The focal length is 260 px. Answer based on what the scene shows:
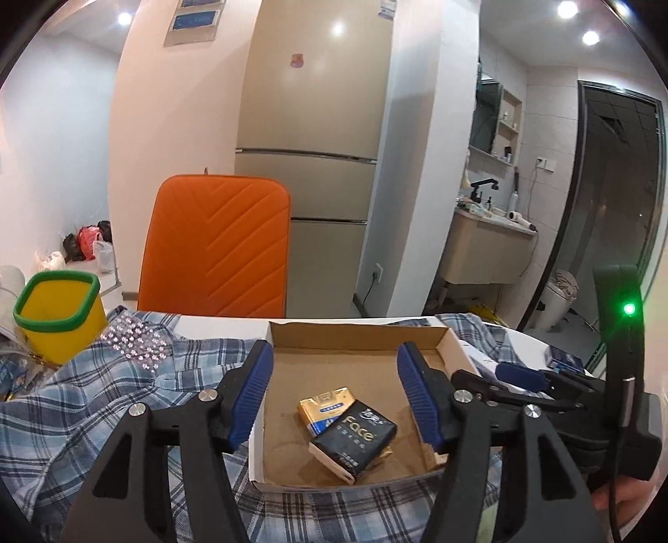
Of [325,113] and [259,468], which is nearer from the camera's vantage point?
[259,468]

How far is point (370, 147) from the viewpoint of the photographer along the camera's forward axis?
2.813 feet

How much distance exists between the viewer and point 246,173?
31.71 inches

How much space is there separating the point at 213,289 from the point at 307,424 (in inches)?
15.82

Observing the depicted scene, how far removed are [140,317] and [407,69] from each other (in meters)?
1.561

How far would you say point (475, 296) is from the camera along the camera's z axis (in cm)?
209.5

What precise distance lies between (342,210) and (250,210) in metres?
0.536

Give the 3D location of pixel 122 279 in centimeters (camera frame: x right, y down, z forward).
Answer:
(-144.8, 0.2, 133.6)

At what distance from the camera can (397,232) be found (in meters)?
1.255

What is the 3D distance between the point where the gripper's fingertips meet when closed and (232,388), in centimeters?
6.2

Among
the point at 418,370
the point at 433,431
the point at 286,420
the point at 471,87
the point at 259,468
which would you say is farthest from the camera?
the point at 471,87

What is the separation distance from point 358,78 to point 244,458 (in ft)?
3.435

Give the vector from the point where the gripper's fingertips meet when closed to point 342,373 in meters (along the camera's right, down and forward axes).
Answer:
(0.012, 0.075, 0.153)

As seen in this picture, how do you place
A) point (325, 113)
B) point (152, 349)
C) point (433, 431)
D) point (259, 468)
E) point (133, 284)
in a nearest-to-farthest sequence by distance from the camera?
point (433, 431), point (259, 468), point (152, 349), point (325, 113), point (133, 284)

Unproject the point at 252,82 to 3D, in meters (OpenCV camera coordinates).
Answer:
(-0.272, -0.666, 0.649)

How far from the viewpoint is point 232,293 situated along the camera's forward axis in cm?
51.0

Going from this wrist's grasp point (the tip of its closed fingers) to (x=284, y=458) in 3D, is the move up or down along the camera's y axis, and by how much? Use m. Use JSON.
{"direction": "down", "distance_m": 0.125}

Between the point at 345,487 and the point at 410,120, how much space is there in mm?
1379

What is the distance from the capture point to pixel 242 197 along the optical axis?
0.468 meters

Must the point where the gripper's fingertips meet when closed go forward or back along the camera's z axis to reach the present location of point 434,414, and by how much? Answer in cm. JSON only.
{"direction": "back", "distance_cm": 6.6}

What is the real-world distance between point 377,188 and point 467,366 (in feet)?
4.483

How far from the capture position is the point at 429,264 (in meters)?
1.265

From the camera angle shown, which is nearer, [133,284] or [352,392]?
[352,392]

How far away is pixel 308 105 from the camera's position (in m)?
0.734

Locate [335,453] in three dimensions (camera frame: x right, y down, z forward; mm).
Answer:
(2, 132, 161)

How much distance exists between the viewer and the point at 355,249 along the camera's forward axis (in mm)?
1048

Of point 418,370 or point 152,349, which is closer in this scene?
point 418,370
